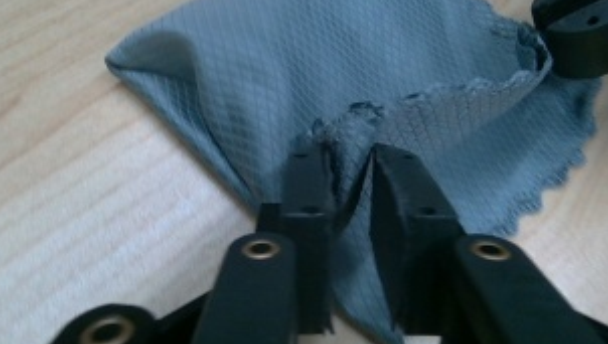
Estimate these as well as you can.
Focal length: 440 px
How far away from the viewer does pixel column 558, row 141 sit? Around 14.6 cm.
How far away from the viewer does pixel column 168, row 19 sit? Around 11.6 cm.
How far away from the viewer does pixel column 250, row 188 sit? Around 10.7 cm.
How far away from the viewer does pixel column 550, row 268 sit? Around 12.5 cm.
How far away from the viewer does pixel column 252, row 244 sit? Around 7.1 cm.
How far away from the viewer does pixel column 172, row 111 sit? Around 12.2 cm.
